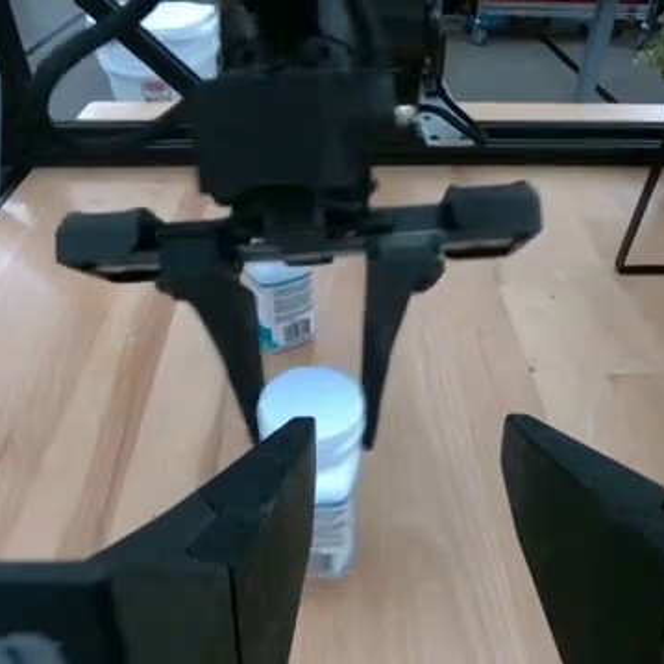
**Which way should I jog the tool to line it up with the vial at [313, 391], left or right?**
Left

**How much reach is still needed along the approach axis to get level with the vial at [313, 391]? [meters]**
0.115 meters

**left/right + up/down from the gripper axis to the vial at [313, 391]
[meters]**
Left 0.025 meters; down 0.046 meters

